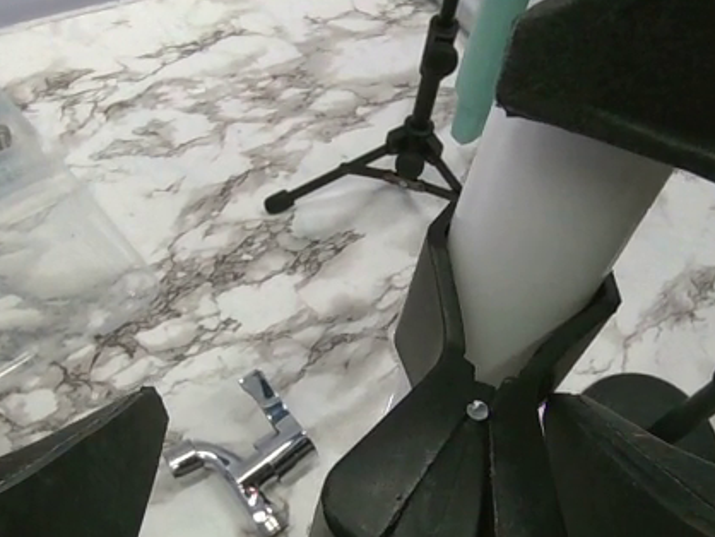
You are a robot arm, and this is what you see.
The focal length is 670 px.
how far till the fingertips are even with the stand near column 413, row 141
Say it as you would aloud. -> Three hundred forty millimetres.
The stand near column 413, row 141 — left of the gripper or not? (yes/no) -> No.
